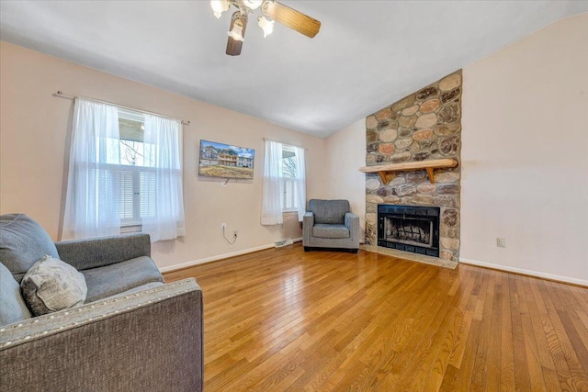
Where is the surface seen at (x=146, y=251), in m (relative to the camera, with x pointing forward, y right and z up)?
(1.83, -1.29, -0.48)

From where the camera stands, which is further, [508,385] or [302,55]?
[302,55]

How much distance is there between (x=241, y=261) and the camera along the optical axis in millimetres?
3025

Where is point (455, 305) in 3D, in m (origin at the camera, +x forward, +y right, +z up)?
(1.89, 1.46, -0.99)

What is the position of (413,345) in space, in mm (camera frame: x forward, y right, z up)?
(1410, 809, -1010)

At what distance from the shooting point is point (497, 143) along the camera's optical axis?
280 centimetres

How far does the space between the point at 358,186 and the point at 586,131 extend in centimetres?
272

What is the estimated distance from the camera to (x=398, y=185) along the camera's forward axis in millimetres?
3639

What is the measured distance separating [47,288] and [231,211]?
2.26 metres

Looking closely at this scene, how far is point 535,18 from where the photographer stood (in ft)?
7.72

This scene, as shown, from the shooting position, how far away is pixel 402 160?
11.8 ft

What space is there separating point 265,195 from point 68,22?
106 inches

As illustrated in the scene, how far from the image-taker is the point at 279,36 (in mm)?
2027

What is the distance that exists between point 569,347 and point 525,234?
1.70 meters

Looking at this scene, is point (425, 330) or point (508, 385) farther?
point (425, 330)

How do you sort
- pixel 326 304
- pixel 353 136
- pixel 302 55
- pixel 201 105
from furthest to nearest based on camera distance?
1. pixel 353 136
2. pixel 201 105
3. pixel 302 55
4. pixel 326 304

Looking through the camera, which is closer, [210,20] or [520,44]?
[210,20]

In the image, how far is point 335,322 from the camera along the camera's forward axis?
1.64 meters

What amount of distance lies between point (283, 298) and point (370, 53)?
2.87m

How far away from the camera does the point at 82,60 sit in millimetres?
2027

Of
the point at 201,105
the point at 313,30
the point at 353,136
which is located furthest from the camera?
the point at 353,136

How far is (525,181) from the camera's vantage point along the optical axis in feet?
8.57

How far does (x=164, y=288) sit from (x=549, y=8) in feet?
14.0
